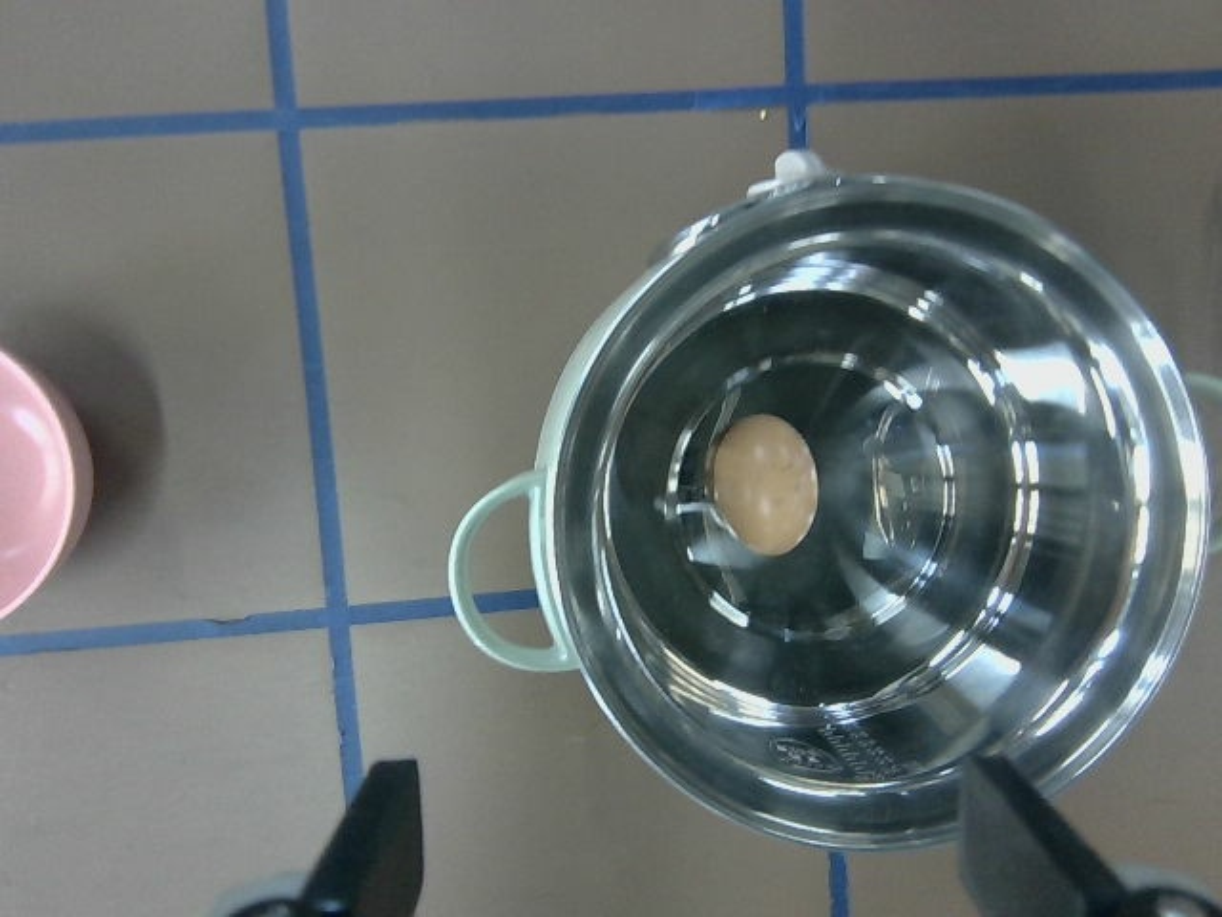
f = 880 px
Prompt: relative to the small pink bowl located at (x=44, y=449), is the tan egg located at (x=766, y=478) left or right in the picture?
A) right
B) left
Response: A

Prompt: Is the width of the tan egg located at (x=766, y=478) larger than 1 inch?
A) Yes
B) No
Response: A

